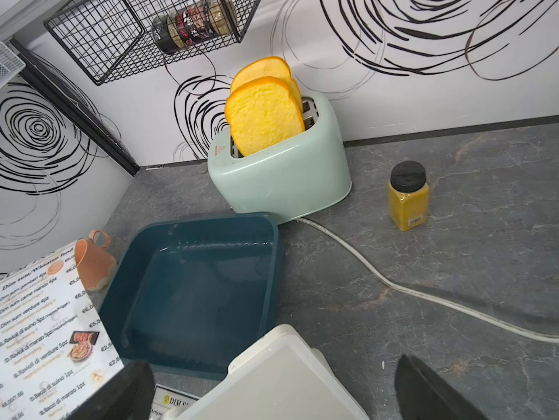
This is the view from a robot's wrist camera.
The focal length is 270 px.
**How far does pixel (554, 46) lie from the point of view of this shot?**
15.6 inches.

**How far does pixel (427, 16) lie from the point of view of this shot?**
16.2 inches.

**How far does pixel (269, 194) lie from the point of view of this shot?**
17.6 inches.

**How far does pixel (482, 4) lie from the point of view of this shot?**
15.1 inches.

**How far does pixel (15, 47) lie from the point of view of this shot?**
25.1 inches.

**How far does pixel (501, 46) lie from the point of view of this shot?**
16.3 inches.

